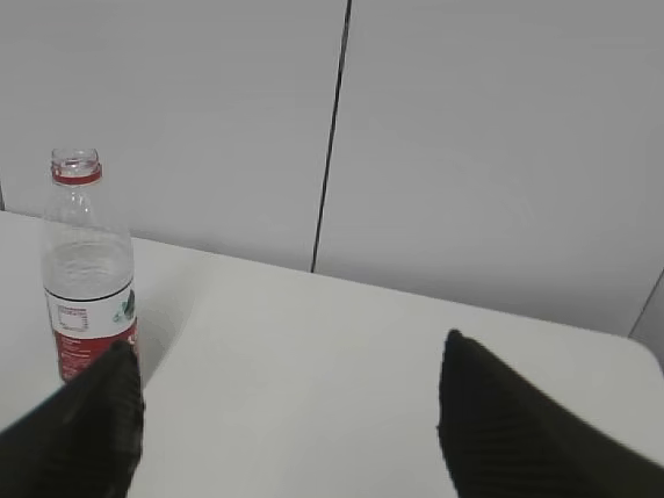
Laterally, the bottle at 87,244 lies away from the gripper tips by 14 centimetres to the left.
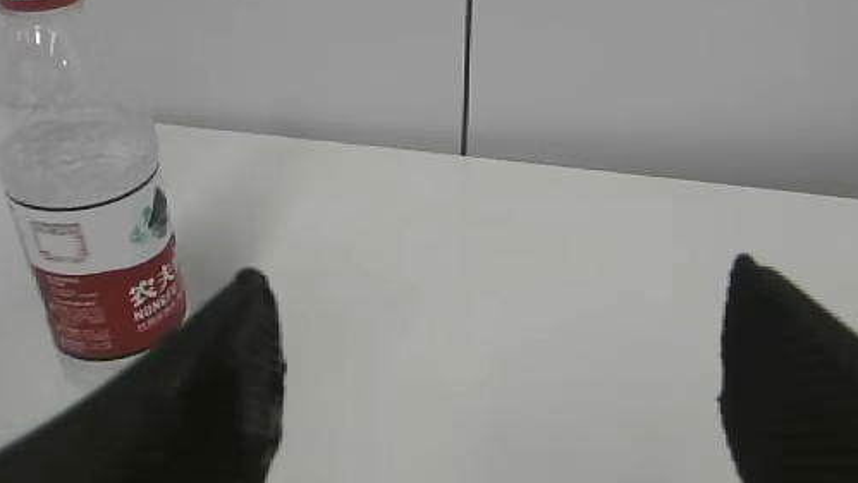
Laterally, the bottle at 78,155 lies away from the gripper tips by 17 centimetres to the left.
